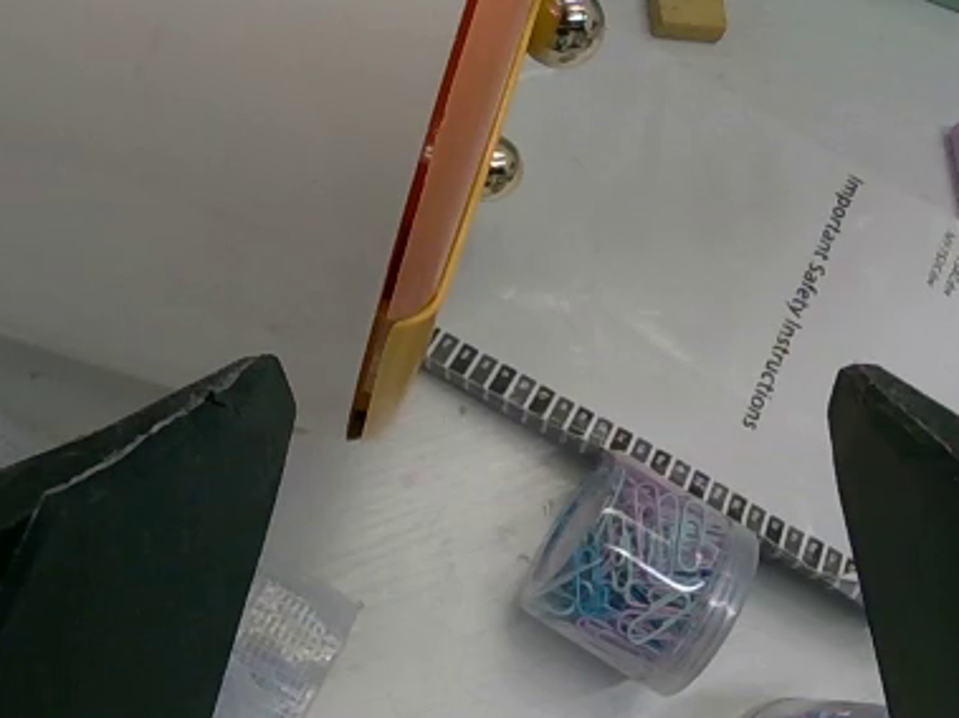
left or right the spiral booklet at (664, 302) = right
